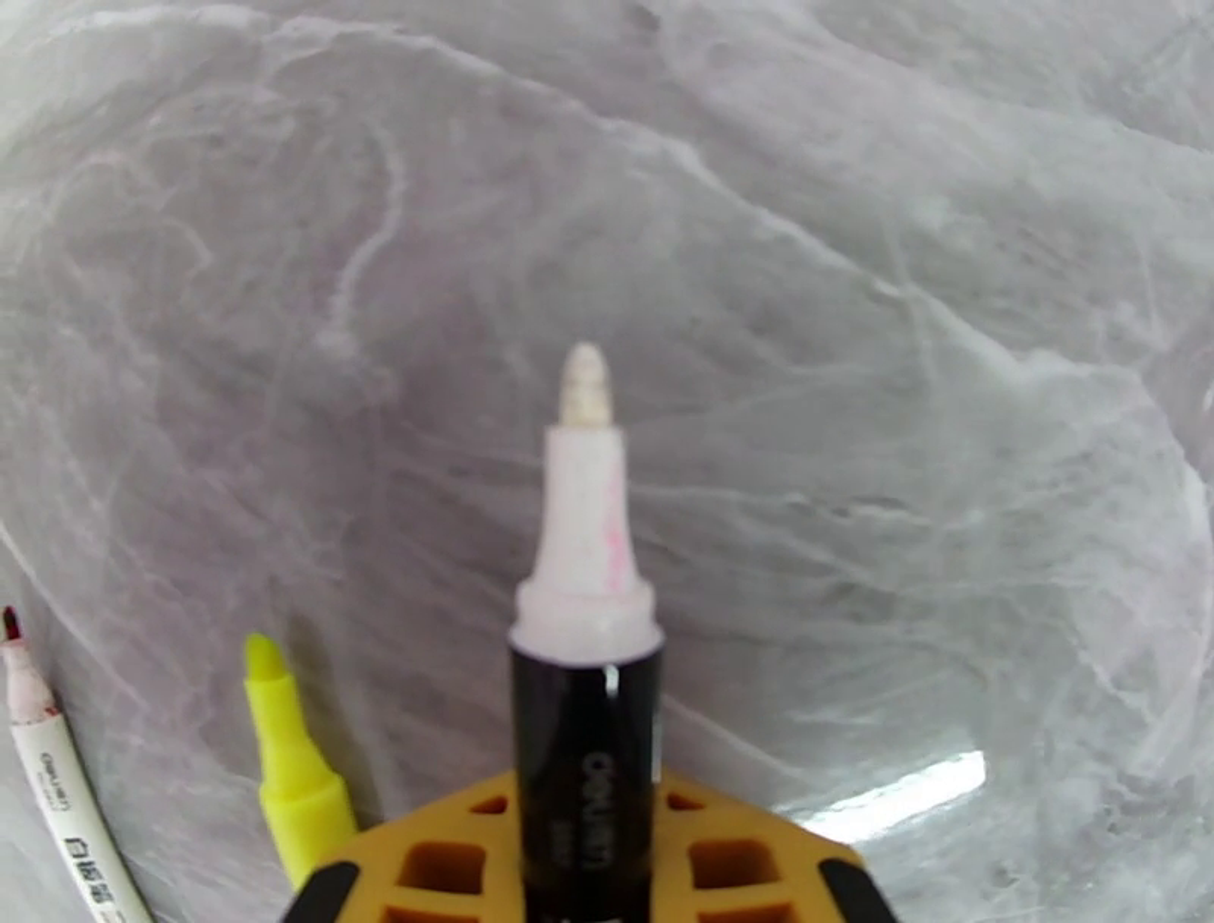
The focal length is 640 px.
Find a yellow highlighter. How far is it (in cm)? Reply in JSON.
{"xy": [305, 799], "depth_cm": 8.4}
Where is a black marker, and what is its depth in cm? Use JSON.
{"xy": [588, 636], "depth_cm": 5.3}
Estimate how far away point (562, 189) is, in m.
0.090
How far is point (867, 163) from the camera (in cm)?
8.8
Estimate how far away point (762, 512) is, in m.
0.090
